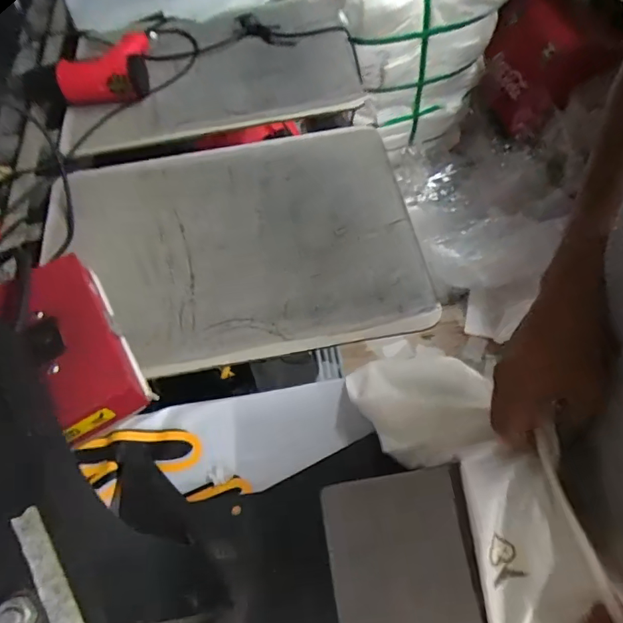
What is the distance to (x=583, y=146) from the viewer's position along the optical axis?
57.50 inches

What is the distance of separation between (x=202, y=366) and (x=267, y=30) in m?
0.74

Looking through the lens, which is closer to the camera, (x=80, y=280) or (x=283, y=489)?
(x=80, y=280)

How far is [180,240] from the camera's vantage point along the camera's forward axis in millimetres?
704

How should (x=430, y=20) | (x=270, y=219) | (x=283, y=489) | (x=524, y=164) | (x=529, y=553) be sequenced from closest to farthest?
(x=529, y=553) < (x=283, y=489) < (x=270, y=219) < (x=430, y=20) < (x=524, y=164)

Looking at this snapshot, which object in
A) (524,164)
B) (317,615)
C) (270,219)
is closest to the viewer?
(317,615)

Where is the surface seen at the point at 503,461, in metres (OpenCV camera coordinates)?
(0.163, 0.127, 0.399)

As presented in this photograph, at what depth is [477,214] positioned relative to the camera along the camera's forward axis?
5.008 ft

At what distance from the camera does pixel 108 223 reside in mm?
719

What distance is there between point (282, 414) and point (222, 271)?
0.776 ft

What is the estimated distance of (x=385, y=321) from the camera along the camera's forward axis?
617mm

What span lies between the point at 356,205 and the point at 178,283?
0.944 ft

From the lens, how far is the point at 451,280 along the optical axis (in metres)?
1.39

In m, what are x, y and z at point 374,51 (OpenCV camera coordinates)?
(0.184, -0.753, 1.363)

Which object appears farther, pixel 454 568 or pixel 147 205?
pixel 147 205

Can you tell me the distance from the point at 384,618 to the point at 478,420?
190 millimetres

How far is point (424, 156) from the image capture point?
186.8 centimetres

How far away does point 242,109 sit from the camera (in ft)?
2.93

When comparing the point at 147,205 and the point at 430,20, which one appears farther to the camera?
the point at 430,20

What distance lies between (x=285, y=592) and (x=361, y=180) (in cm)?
57.6

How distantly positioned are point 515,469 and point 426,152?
1674 mm

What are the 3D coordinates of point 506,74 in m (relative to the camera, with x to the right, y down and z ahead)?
(0.752, -0.914, 1.815)

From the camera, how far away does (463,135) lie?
190.9 cm
